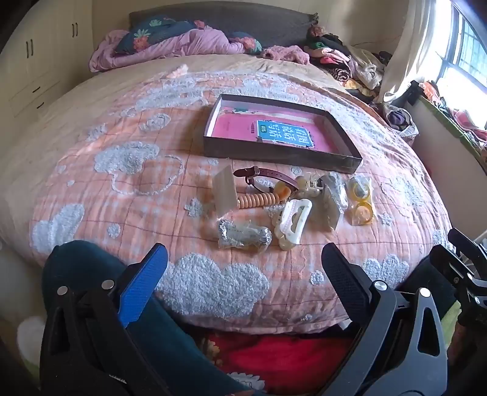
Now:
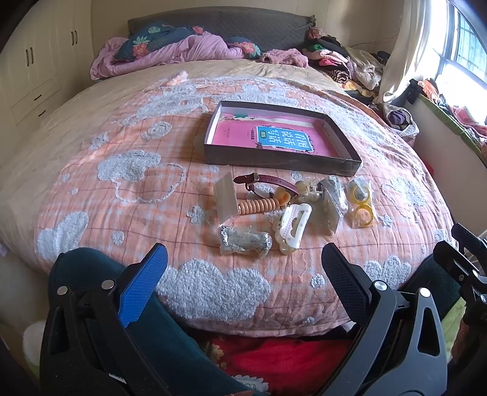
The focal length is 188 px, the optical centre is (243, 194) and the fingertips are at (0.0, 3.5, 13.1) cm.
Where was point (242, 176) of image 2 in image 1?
[242, 169]
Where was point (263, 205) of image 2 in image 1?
[263, 200]
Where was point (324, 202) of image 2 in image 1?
[324, 198]
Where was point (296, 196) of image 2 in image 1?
[296, 191]
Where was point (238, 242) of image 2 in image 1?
[237, 236]
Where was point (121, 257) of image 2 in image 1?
[117, 251]
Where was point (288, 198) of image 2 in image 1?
[288, 193]
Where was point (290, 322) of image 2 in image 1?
[288, 319]
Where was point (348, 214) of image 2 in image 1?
[348, 211]
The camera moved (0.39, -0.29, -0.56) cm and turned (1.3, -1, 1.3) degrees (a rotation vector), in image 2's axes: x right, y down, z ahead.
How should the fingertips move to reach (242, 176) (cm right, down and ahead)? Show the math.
Same point in image 1: (242, 169)
Lens distortion: small
Corrected for the turn = (242, 169) rotated by (-1.3, 1, -1.3) degrees = (245, 173)
Shift in x = 245 - 242 = 3 px, too small to triangulate
Estimated depth ~ 26.3 cm
Right of the camera = (x - centre x) * depth / focal length = (242 - 243) * 26.3 / 188 = -0.1 cm
Down from the camera = (y - centre y) * depth / focal length = (176 - 194) * 26.3 / 188 = -2.5 cm
Offset = (right, down, depth) - fingertips = (-0.1, -2.5, 26.3) - (0.0, 3.5, 13.1) = (-0.1, -6.0, 13.2) cm
If I closed now, would that point be between the fingertips? no
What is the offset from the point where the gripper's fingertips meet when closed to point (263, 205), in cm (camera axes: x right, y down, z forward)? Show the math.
Same point in image 1: (263, 200)
Lens distortion: small
Corrected for the turn = (263, 200) rotated by (-1.3, 1, -1.3) degrees = (267, 204)
Shift in x = 267 - 263 = 4 px, too small to triangulate
Estimated depth ~ 26.8 cm
Right of the camera = (x - centre x) * depth / focal length = (263 - 243) * 26.8 / 188 = 2.9 cm
Down from the camera = (y - centre y) * depth / focal length = (205 - 194) * 26.8 / 188 = 1.6 cm
Offset = (right, down, depth) - fingertips = (2.9, 1.6, 26.8) - (0.0, 3.5, 13.1) = (2.9, -1.9, 13.7) cm
If I closed now, would that point be between the fingertips? no
